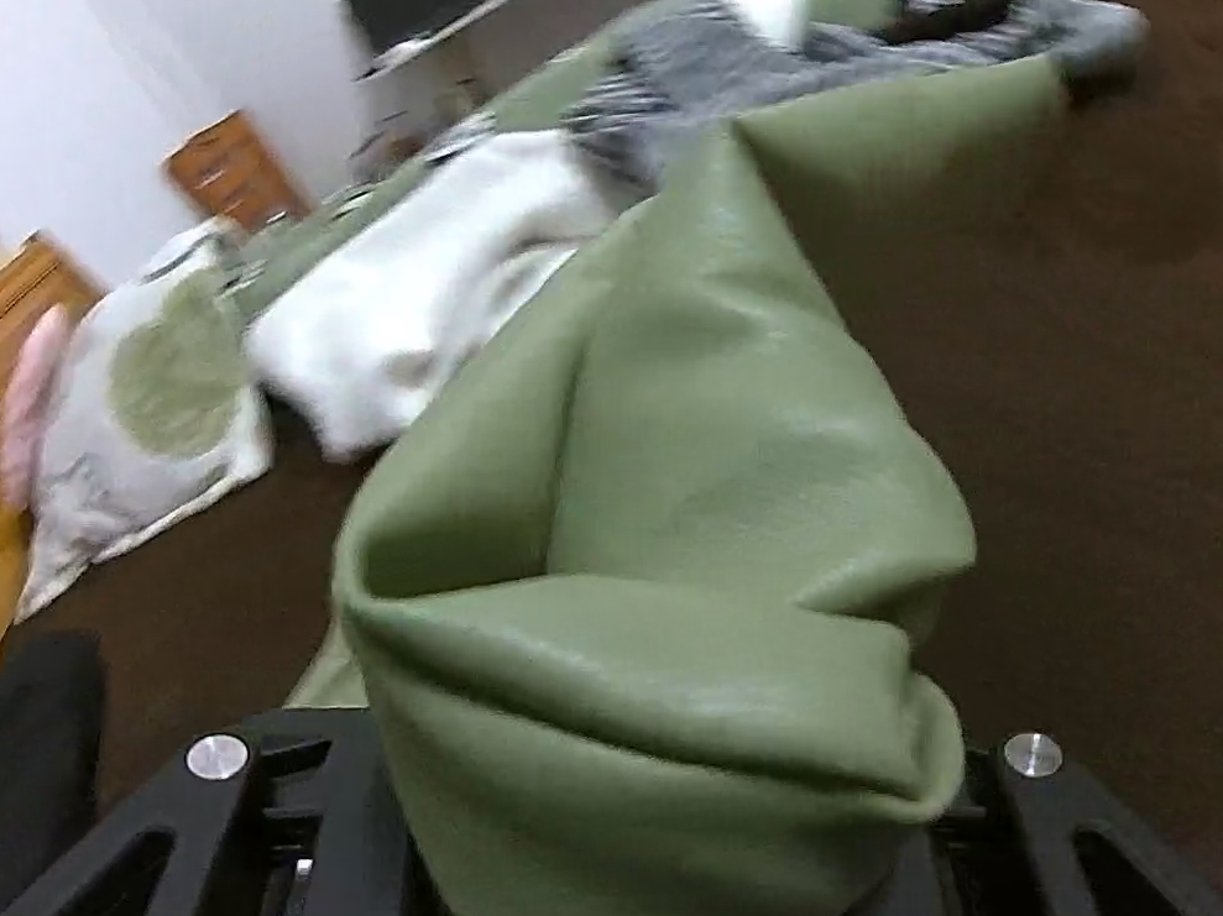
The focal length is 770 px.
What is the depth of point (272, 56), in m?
2.196
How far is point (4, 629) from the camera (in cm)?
91.6
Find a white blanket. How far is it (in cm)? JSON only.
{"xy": [360, 345], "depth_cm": 69.5}
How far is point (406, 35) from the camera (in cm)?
210.1
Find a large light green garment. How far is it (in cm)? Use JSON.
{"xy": [559, 629], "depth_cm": 5.7}
